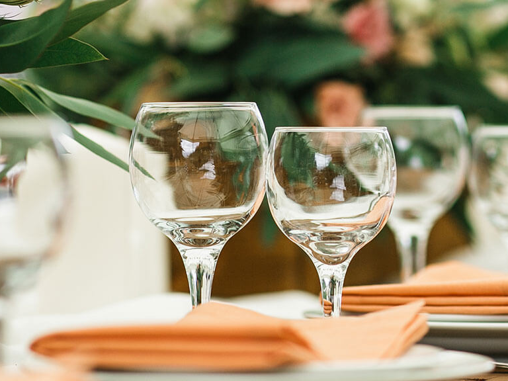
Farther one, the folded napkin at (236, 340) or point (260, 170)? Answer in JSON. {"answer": "point (260, 170)"}
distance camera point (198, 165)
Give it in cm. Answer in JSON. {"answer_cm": 121.7}
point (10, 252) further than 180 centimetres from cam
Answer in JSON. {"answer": false}
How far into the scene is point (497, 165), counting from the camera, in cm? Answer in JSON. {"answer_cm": 158.0}
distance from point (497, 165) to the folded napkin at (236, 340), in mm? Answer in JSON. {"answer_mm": 613}
